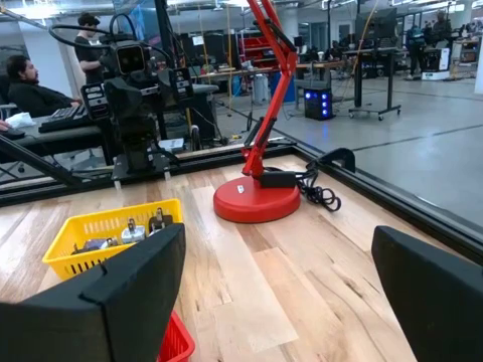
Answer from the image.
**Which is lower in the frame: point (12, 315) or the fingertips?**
Point (12, 315) is lower in the frame.

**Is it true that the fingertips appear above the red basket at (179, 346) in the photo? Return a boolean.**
True.

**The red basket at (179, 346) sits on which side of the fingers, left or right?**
Left, judging by the image.

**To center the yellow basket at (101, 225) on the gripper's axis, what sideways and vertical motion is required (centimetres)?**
It's 21.9 cm left and 16.2 cm down in the gripper's frame.

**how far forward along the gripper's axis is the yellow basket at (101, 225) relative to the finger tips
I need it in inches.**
12.3 in forward.

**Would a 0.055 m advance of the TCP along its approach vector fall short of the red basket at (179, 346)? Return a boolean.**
true

